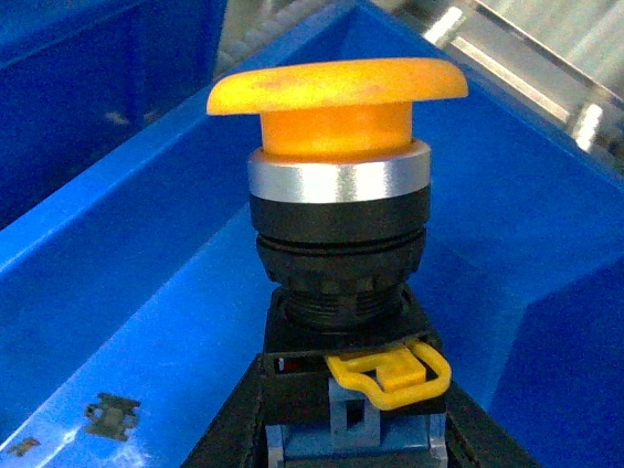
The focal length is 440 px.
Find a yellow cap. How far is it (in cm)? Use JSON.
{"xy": [342, 109], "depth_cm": 6.2}
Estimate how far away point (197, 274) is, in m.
0.361
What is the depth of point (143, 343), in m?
0.320
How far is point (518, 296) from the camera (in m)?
0.455
